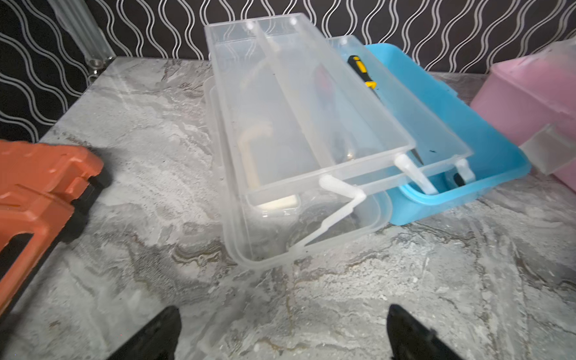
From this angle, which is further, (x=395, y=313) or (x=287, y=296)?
(x=287, y=296)

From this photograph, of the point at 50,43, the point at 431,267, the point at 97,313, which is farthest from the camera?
the point at 50,43

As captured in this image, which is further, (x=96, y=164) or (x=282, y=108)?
(x=96, y=164)

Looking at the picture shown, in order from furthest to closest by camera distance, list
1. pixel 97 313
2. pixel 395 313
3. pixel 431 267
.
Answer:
pixel 431 267 → pixel 97 313 → pixel 395 313

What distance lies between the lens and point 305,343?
0.661ft

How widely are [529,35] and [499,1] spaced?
4.41 inches

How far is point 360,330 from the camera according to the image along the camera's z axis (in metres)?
0.209

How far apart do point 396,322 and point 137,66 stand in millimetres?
536

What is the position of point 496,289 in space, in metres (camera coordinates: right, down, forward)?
(0.214, 0.105, 0.233)

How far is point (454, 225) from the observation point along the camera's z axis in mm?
268

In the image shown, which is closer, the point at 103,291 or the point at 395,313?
the point at 395,313

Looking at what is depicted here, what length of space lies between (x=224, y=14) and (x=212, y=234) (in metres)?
0.401

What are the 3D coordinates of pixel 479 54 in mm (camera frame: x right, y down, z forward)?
(411, -254, 467)

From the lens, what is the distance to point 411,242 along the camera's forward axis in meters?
0.253

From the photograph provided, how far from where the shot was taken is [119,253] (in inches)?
9.13

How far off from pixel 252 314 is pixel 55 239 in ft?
0.663

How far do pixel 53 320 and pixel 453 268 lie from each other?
0.394 m

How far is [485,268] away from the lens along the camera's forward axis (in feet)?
0.799

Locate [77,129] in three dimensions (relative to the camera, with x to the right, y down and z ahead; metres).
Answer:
(-0.320, -0.073, 0.324)

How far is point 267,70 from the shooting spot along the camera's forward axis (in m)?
0.239

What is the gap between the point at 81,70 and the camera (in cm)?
41.7

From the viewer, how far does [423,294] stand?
227mm

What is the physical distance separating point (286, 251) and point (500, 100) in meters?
0.381
